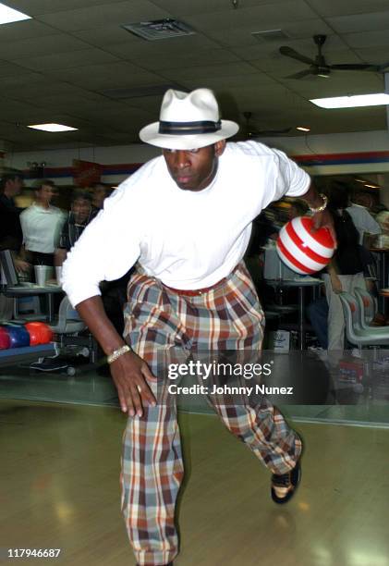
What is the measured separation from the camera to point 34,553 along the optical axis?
2.21m

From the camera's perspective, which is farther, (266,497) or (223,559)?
(266,497)

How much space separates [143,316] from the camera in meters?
2.17

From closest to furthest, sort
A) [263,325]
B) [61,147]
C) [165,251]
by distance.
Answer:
[165,251] < [263,325] < [61,147]

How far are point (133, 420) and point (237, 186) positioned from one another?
2.32ft

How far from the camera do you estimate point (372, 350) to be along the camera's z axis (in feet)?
15.4

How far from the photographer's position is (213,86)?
9039 mm

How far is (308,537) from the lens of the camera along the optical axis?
2340mm

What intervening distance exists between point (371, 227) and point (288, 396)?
346 centimetres

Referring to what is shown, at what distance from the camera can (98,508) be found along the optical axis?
8.68ft

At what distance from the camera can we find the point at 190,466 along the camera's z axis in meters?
3.19

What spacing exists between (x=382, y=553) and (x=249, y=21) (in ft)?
17.4

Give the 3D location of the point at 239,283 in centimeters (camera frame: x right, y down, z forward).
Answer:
(14, 0, 232)

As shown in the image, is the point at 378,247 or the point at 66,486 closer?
the point at 66,486

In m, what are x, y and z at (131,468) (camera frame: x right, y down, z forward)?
(-0.17, 0.50, 2.00)

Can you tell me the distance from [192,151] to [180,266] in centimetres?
36

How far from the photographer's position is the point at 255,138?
12234 millimetres

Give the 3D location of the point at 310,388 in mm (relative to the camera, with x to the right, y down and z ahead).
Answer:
(666, 605, 4234)

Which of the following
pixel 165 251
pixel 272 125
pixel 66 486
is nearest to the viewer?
pixel 165 251

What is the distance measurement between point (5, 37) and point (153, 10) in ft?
5.27

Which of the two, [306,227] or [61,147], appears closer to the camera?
[306,227]

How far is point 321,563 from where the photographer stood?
84.4 inches

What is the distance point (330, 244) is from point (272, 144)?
10.9 metres
